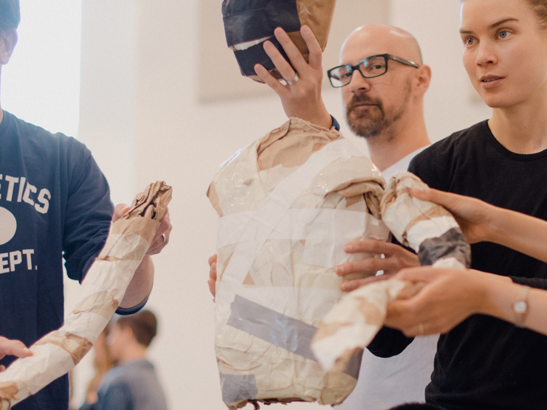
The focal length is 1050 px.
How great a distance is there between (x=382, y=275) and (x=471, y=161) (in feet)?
1.55

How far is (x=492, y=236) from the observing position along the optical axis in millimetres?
1810

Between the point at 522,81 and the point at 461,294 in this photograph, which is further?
the point at 522,81

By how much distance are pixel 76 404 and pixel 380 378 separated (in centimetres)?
377

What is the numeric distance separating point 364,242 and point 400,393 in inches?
28.6

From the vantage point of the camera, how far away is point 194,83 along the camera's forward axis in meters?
5.81

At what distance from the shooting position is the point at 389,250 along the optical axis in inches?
68.0

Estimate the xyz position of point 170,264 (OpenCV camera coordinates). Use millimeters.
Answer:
(-546, 323, 5748)

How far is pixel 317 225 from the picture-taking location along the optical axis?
70.5 inches

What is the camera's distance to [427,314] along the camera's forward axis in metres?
1.45

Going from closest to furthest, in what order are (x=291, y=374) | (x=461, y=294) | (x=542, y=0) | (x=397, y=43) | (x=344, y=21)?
(x=461, y=294) < (x=291, y=374) < (x=542, y=0) < (x=397, y=43) < (x=344, y=21)

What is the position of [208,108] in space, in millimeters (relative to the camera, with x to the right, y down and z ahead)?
(-339, -512, 5747)

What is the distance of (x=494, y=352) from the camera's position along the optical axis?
75.7 inches

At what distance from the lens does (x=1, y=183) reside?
2.26 metres

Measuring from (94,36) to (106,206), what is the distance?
407 cm

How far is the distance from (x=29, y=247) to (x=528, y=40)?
1.10 meters

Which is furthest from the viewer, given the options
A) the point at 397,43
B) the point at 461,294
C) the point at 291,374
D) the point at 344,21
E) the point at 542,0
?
the point at 344,21

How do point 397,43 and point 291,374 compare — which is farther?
point 397,43

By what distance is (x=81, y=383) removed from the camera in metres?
6.11

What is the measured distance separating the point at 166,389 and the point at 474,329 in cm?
392

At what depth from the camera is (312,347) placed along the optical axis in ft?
4.85

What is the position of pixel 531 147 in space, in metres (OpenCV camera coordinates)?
(0.51, -0.12, 2.06)

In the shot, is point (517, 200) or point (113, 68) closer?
point (517, 200)
